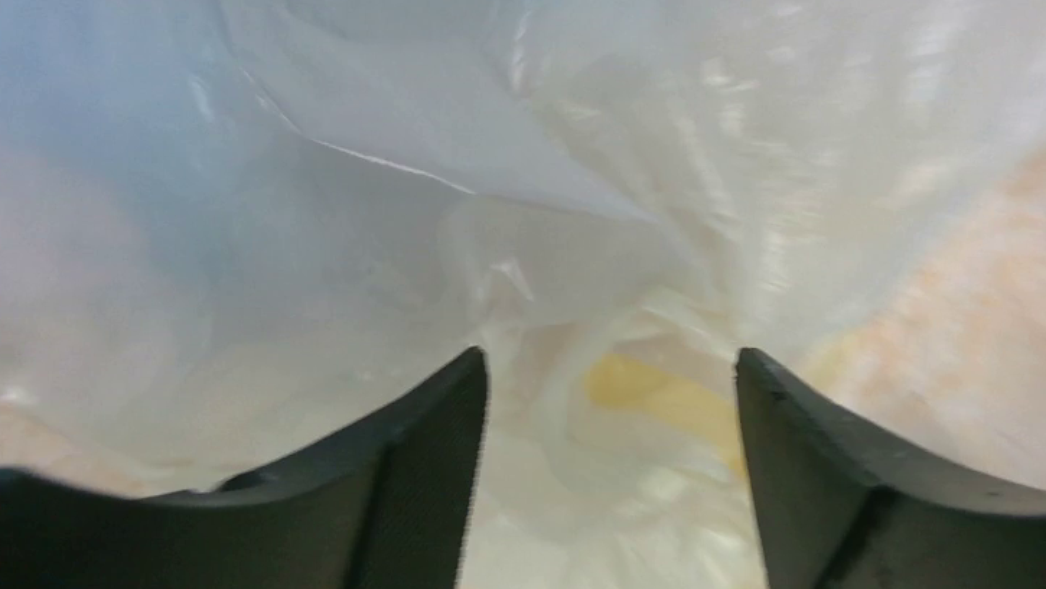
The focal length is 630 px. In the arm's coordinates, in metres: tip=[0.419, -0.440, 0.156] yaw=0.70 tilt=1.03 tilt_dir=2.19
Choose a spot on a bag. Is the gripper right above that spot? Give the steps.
Bag: at (608, 155)
Spot straight below the gripper: (572, 371)
Error right in the image: about 0.014 m
Error up in the image: about 0.096 m
Image right, in the arm's axes = (cos(yaw), sin(yaw)) = (cos(0.70), sin(0.70)) = (0.765, 0.644)
Image up, in the arm's axes = (-sin(yaw), cos(yaw)) = (-0.644, 0.765)
Move = error right * image right + error up * image up = 0.014 * (0.765, 0.644) + 0.096 * (-0.644, 0.765) = (-0.051, 0.082) m
New position = tip + move = (0.419, -0.440) + (-0.051, 0.082) = (0.368, -0.358) m
Distance to move = sqrt((-0.051)^2 + 0.082^2) = 0.097 m
Lined up (within 0.02 m)? 0.097 >= 0.02, so no
